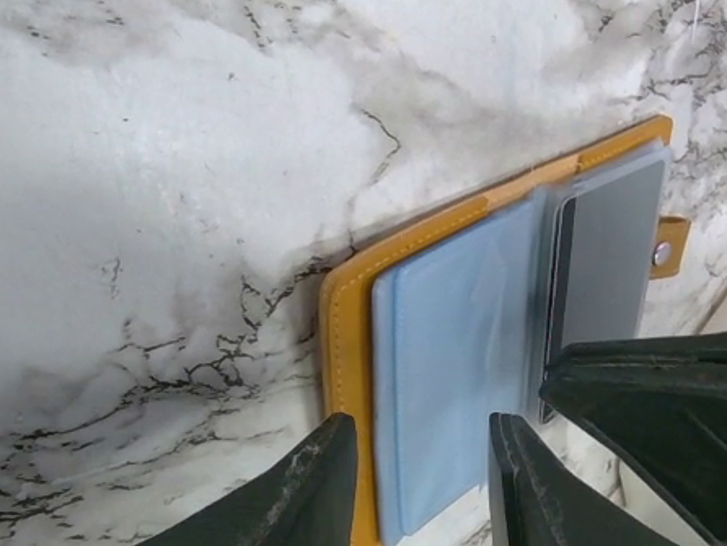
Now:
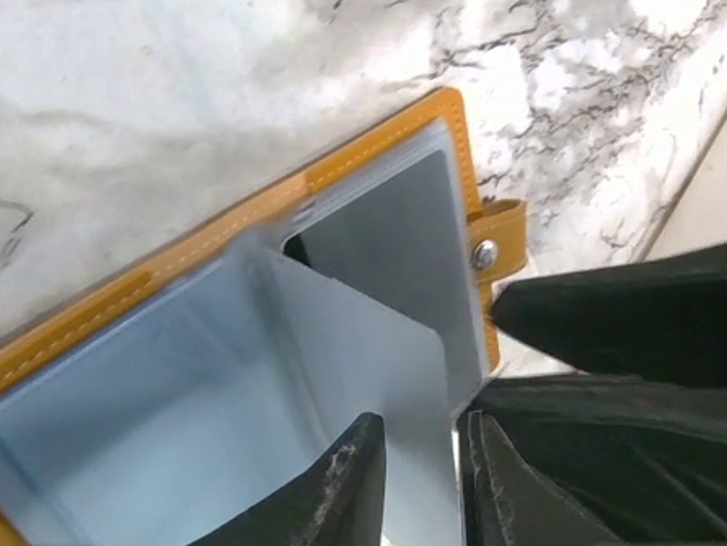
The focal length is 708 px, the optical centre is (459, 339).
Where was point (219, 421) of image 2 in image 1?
[453, 346]
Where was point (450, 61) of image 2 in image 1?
[652, 88]
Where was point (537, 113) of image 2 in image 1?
[691, 145]
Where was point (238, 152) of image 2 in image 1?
[518, 130]
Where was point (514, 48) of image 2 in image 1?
[691, 87]
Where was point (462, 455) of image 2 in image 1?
moved
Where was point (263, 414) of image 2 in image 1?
[480, 349]
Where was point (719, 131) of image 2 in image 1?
out of view
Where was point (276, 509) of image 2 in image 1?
on the gripper
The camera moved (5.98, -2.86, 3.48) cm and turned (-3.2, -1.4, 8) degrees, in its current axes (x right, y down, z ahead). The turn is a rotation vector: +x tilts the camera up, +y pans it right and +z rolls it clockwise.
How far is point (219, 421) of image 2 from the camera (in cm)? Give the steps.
Same point in image 1: (453, 346)
Lens distortion: small
Without the rotation = (453, 346) rotated by (3.2, 1.4, -8) degrees = (469, 306)
Parallax in x = 469 - 219 = 250 px
Pixels from centre = 469 - 459 = 10 px
Depth = (focal length × move right - pixels from centre × move ahead) / parallax = (708 × 5.98 - 10 × 3.48) / 250 = (4233.84 - 34.8) / 250 = 4199.04 / 250 = 16.8 cm
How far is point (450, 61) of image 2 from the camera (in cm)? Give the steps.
Same point in image 1: (652, 88)
Lens distortion: small
Without the rotation = (652, 88) rotated by (3.2, 1.4, -8) degrees = (634, 14)
Parallax in x = 634 - 450 = 184 px
Pixels from centre = 634 - 459 = 175 px
Depth = (focal length × move right - pixels from centre × move ahead) / parallax = (708 × 5.98 - 175 × 3.48) / 184 = (4233.84 - 609) / 184 = 3624.84 / 184 = 19.7 cm
